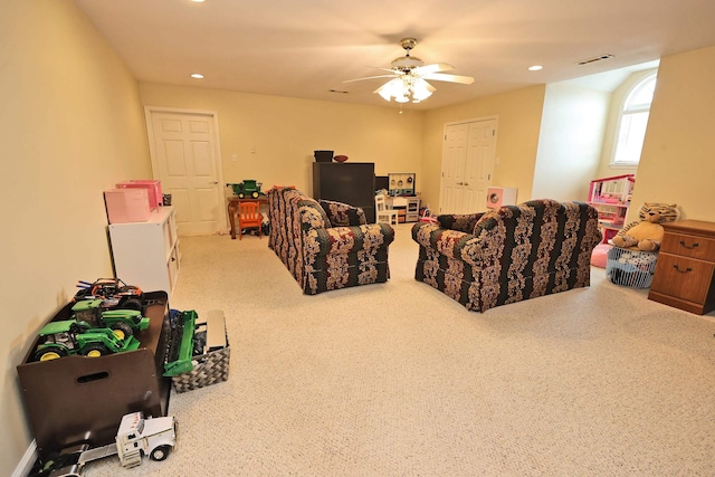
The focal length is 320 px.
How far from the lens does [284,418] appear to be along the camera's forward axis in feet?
5.46

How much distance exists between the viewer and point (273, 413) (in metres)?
1.69

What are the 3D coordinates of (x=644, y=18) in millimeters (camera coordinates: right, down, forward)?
(2243, -1723, 2531)

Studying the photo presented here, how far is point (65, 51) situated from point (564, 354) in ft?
13.0

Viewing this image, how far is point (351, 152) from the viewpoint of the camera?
657 cm

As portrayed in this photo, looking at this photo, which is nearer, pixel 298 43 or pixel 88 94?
pixel 88 94

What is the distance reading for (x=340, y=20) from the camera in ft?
8.63

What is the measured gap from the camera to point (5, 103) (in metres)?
1.46

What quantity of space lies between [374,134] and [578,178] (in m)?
3.75

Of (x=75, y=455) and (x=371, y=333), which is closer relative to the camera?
(x=75, y=455)

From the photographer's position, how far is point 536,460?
1436mm

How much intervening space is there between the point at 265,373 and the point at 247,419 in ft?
1.19

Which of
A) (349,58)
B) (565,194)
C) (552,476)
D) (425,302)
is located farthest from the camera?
(565,194)

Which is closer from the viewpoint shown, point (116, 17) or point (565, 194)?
point (116, 17)

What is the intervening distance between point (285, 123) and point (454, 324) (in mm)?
4714

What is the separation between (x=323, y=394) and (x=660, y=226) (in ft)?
12.6

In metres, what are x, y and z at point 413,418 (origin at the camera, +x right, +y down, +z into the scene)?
(0.29, 0.93, 1.67)

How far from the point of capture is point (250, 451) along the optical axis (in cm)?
147

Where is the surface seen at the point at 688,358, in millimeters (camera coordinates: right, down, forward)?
(2274, 821, 2221)

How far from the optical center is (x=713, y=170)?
10.4 ft

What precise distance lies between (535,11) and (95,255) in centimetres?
377

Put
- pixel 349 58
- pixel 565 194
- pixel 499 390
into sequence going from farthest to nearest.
pixel 565 194 > pixel 349 58 > pixel 499 390

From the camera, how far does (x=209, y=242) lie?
5.12m
